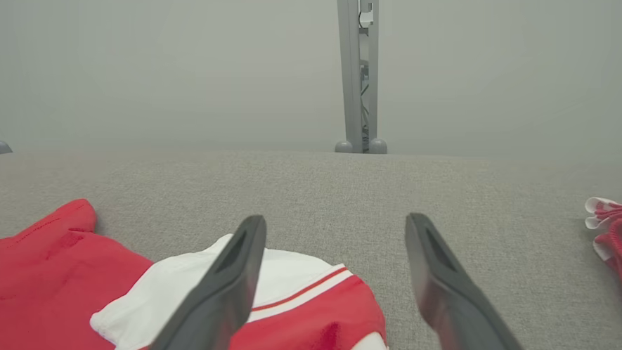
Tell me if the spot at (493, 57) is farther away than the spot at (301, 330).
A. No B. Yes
B
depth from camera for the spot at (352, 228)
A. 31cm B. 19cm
A
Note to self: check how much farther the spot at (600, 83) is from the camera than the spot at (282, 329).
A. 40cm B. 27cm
A
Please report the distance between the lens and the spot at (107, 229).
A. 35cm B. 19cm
A
